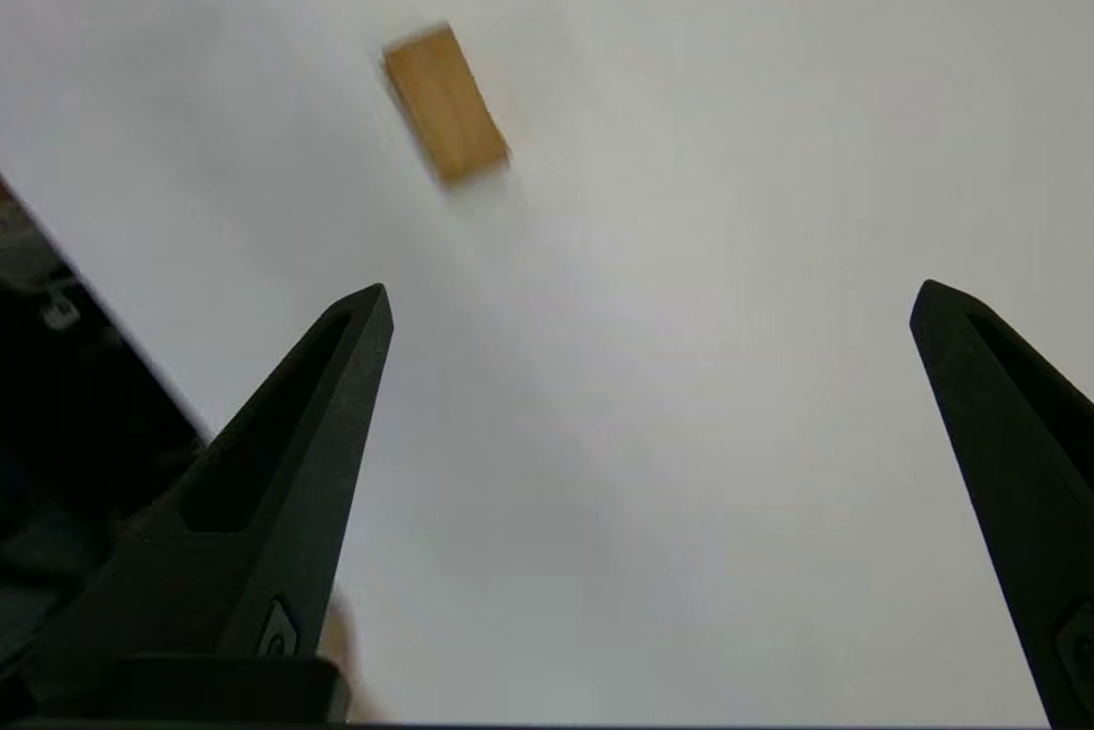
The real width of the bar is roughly 3.6 centimeters.
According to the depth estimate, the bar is 32.2 centimeters from the camera.
